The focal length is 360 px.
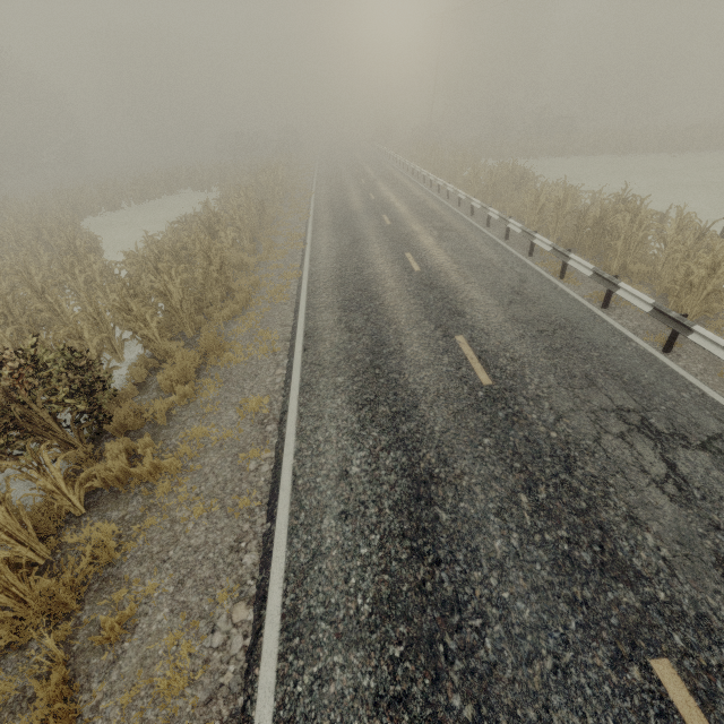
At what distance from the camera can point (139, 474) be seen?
5758mm

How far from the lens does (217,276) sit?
36.3 feet

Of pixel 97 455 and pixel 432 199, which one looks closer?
pixel 97 455

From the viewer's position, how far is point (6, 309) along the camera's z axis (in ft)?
28.4

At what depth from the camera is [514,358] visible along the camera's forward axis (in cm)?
728

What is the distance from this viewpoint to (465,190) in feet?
71.5

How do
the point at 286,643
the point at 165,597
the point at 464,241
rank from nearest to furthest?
the point at 286,643
the point at 165,597
the point at 464,241

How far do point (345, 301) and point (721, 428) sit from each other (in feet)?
26.3

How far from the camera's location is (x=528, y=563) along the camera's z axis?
13.4ft

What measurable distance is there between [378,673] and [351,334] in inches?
250

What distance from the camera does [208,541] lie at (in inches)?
192

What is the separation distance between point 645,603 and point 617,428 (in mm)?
2632

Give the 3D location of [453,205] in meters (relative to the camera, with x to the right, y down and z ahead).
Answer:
(4.85, -8.35, 19.30)

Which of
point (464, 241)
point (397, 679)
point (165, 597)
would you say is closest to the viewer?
point (397, 679)

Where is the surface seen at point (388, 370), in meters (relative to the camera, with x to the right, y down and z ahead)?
(0.54, 0.17, 7.30)

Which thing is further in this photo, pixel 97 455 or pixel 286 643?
pixel 97 455

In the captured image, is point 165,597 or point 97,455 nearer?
point 165,597

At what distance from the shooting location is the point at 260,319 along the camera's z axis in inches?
400

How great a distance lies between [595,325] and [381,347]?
4.90m
